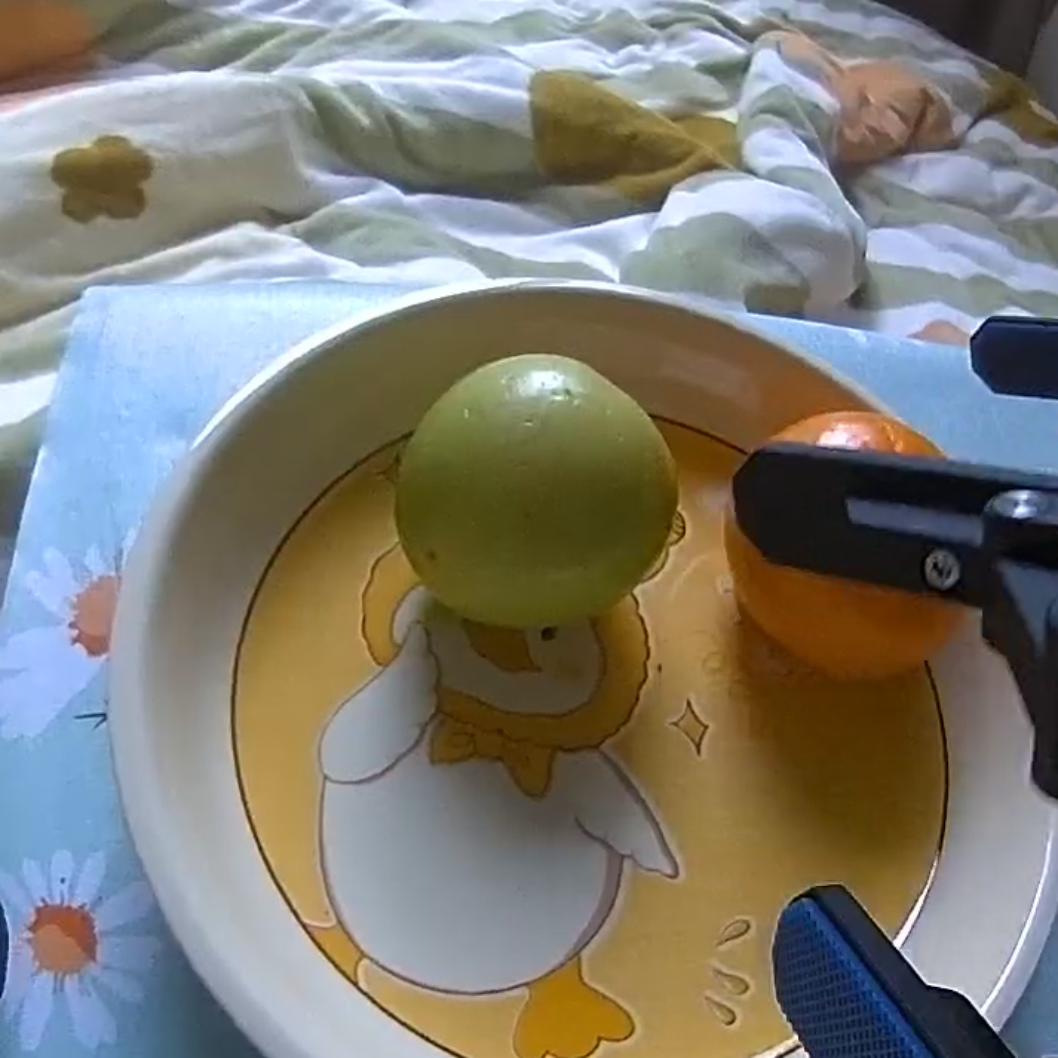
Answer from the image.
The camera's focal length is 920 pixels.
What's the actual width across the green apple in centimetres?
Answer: 5.1 centimetres
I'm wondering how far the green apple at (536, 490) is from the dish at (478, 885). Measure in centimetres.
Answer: 7.4 centimetres
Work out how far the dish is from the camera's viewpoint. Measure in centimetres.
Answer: 16.9 centimetres
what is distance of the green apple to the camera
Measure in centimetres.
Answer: 16.0 centimetres
